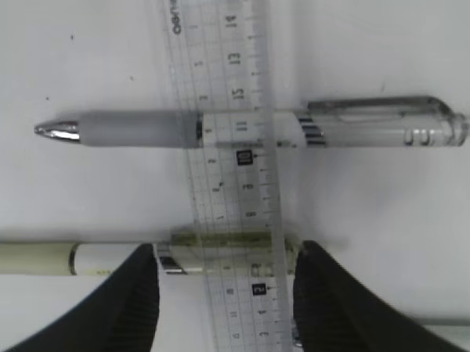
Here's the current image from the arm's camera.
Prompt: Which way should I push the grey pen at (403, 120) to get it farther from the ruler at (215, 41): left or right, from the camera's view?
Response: right

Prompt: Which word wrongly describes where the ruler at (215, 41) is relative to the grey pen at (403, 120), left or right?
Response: right

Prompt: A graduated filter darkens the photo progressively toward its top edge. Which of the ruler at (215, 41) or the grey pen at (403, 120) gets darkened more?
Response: the ruler

